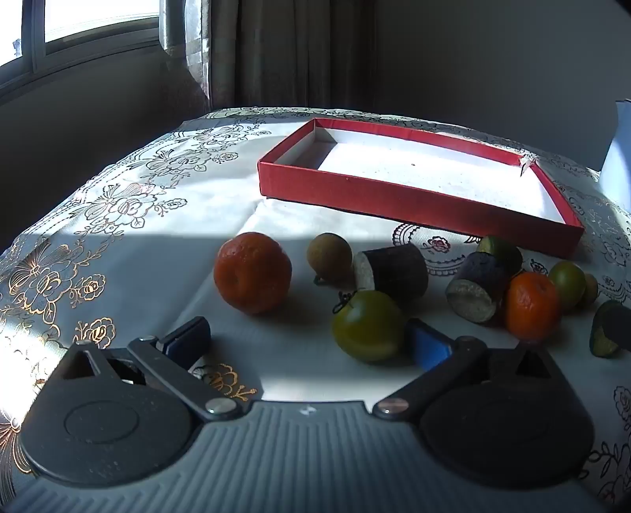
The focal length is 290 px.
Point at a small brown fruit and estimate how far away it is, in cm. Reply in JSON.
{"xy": [329, 256], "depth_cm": 17.7}
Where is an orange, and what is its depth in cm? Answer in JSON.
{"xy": [252, 272], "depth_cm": 14.6}
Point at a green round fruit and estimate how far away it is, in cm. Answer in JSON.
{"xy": [366, 327], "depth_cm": 12.6}
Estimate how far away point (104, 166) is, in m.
0.62
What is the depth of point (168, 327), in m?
0.15
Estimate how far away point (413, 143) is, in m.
0.36
